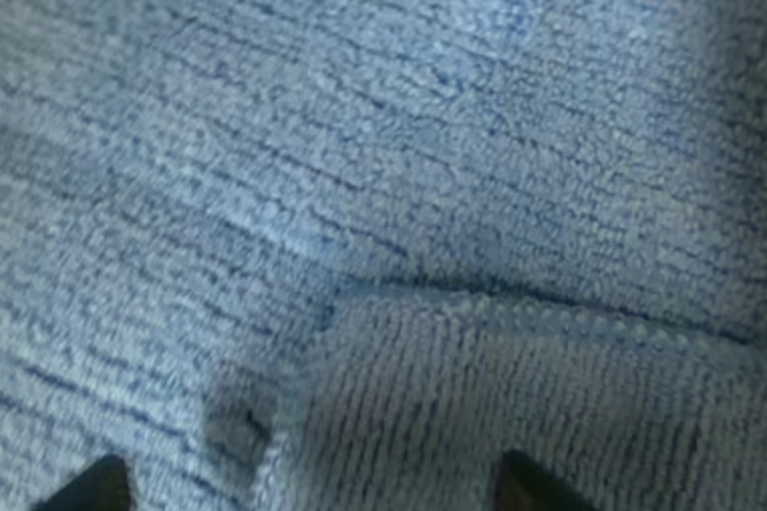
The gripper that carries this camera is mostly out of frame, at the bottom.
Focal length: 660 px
Question: how much to move the arm left or right and up or down so it lines up with the cloth near (65, 133)
Measure in cm. No need to be exact.
Answer: left: 4 cm and up: 4 cm

Question: Ignoring left-right and up-down, how far ahead of the fingers along the gripper's axis is the cloth near (65, 133)? Measure in cm. No need to be exact.
Answer: around 5 cm

